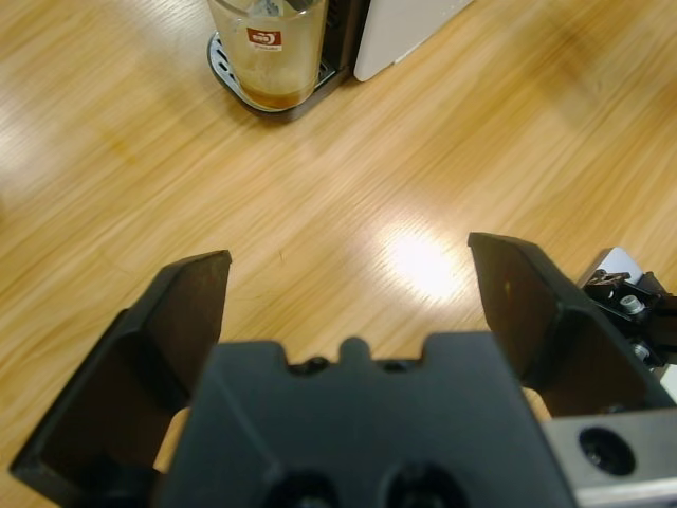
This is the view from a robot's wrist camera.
Please report the distance between the lens and the spot at pixel x=219, y=183. (in centimetres) roughly 25.4 cm
What's the depth of the spot at pixel x=545, y=341 in this frame in centimetres? roughly 7.8 cm
From the spot at pixel x=444, y=83, how far is the spot at pixel x=652, y=137 in centimetres? roughly 24.5 cm
What's the camera depth reading for the spot at pixel x=167, y=388 in centimetres? roughly 8.3 cm
what depth is the spot at pixel x=652, y=137 at
(in centimetres) roughly 33.1 cm
